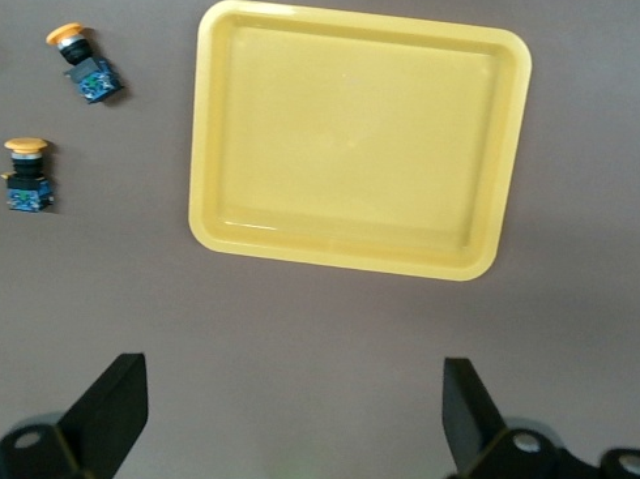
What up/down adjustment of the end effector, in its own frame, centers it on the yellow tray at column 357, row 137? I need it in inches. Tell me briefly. You need 2.6 inches up.
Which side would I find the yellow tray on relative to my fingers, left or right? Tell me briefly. Hmm, right.
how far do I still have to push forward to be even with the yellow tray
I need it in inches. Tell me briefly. About 15.7 inches, forward only.
